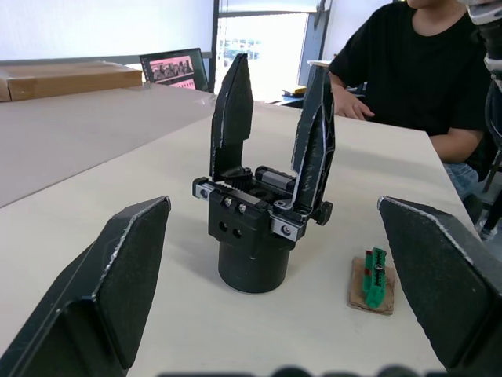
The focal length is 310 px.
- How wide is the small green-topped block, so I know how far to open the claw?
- ~0.6 in.
